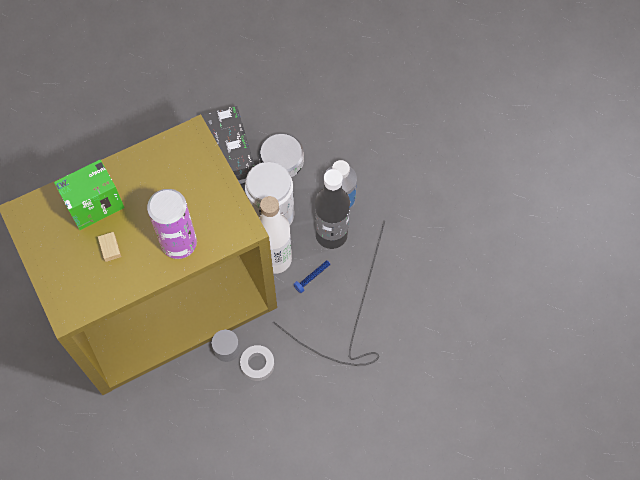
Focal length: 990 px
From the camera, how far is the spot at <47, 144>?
1.9 m

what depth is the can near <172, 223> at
1.3 m

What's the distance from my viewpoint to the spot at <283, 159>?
1.8 m

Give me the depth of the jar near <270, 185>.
1.7 m

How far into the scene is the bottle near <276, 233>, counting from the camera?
1.6 m

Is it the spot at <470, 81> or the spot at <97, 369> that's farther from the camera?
the spot at <470, 81>

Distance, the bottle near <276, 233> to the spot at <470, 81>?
0.6 m

